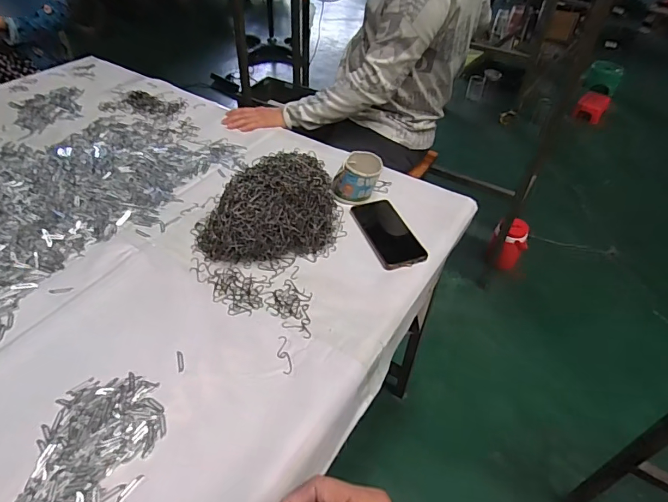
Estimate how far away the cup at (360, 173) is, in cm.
84.6
